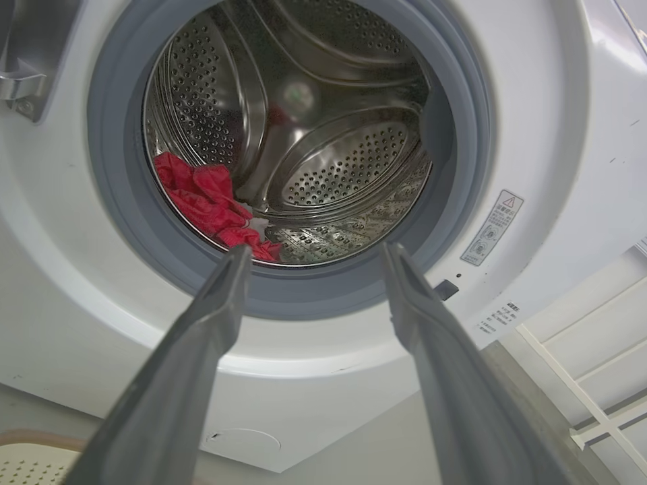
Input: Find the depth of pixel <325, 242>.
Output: The depth is 26.9 in.
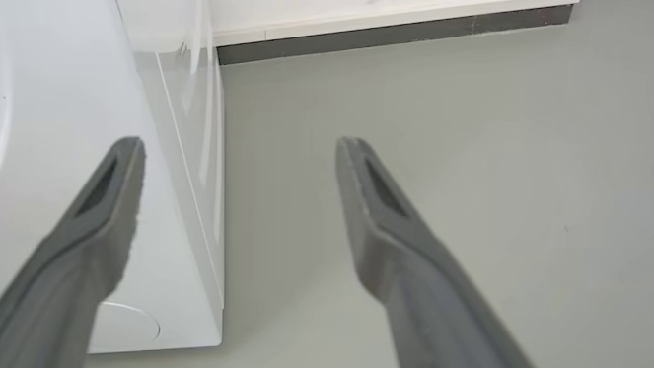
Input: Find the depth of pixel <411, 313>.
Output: The depth is 3.2 in.
